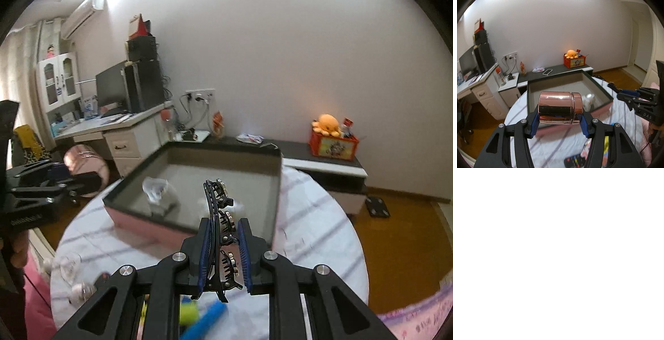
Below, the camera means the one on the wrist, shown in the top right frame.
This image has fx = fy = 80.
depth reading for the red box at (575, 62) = 47.8 inches
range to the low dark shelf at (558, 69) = 48.2 inches
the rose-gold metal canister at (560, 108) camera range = 3.5 inches
